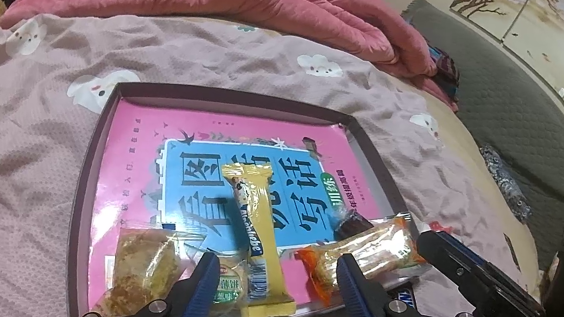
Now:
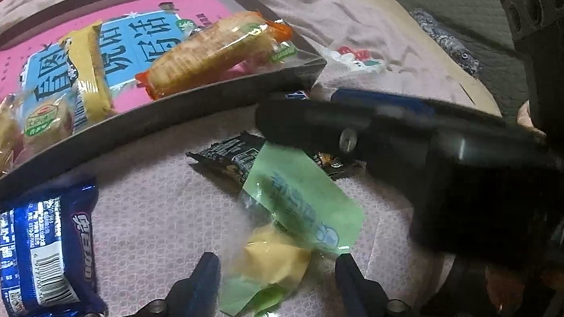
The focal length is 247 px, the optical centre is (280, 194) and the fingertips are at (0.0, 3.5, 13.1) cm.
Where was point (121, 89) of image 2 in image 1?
[281, 255]
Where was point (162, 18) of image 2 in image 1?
[308, 163]
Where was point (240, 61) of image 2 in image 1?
[384, 273]
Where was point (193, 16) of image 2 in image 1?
[334, 171]
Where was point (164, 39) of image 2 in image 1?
[313, 199]
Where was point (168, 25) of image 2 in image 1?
[315, 178]
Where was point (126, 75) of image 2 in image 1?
[284, 238]
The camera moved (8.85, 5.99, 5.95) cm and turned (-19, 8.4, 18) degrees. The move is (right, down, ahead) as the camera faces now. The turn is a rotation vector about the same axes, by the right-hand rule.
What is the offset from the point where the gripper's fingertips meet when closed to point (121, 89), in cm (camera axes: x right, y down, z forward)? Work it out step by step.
Same point in image 1: (281, 255)
Lens distortion: too large to triangulate
Depth by eye ~ 13.5 cm
Right of the camera ~ -11.1 cm
Down from the camera ~ -7.4 cm
Offset = (right, down, depth) - fingertips = (-11.1, -7.4, 13.5) - (0.0, 3.5, 13.1) = (-11.1, -10.9, 0.4) cm
Between the fingers? no
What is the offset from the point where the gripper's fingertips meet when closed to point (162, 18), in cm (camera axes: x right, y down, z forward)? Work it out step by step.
Same point in image 1: (308, 163)
Lens distortion: too large to triangulate
Depth by eye ~ 18.1 cm
Right of the camera ~ -12.0 cm
Down from the camera ~ -17.8 cm
Offset = (right, down, depth) - fingertips = (-12.0, -17.8, 18.1) - (0.0, 3.5, 13.1) = (-12.0, -21.3, 5.0) cm
Between the fingers? no
